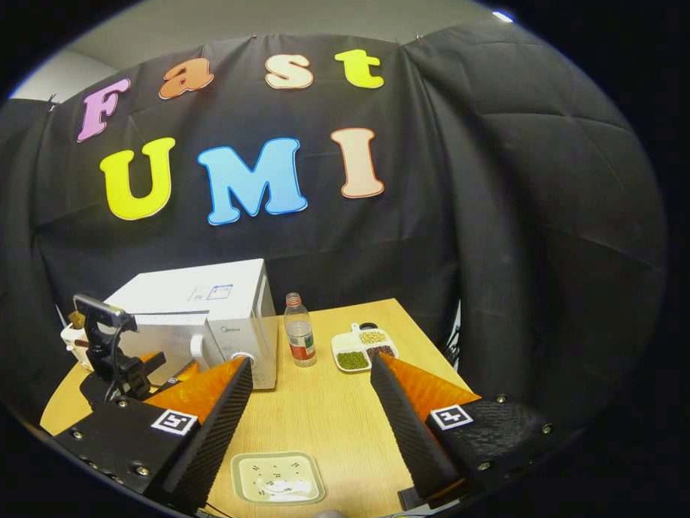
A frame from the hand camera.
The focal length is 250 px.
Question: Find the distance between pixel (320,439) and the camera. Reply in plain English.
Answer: I'd say 12.6 inches.

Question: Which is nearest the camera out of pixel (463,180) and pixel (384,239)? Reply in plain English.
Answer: The nearer one is pixel (463,180).

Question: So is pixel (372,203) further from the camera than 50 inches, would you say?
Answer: No

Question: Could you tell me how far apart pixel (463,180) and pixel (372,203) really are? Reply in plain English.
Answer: About 13.5 inches, straight-line.

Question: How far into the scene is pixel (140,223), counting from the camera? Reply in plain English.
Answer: Close to 23.7 inches.

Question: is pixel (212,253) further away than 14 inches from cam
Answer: Yes

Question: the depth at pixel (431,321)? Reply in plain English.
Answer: That's 40.3 inches.

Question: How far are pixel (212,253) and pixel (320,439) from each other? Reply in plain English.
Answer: I'd say 27.7 inches.

